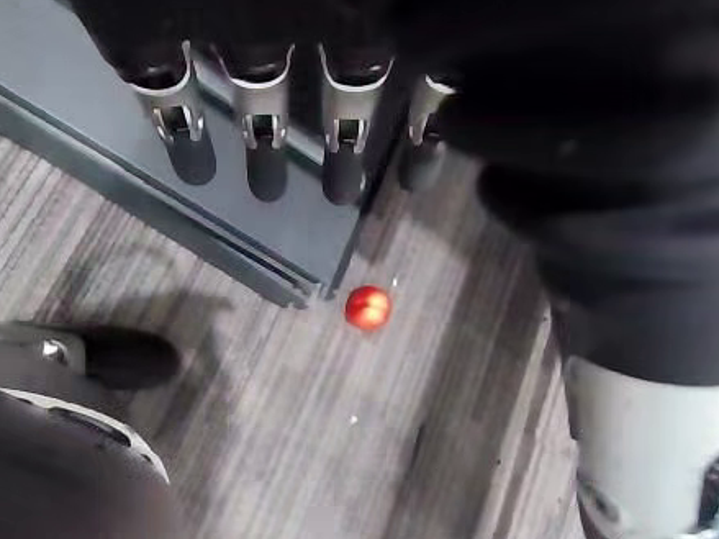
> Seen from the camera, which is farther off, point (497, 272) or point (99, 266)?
point (497, 272)
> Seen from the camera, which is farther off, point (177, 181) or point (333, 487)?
point (333, 487)
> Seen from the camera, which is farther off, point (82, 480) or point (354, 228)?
point (354, 228)
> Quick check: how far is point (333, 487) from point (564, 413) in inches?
17.7 in
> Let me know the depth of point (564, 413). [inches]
34.3 in
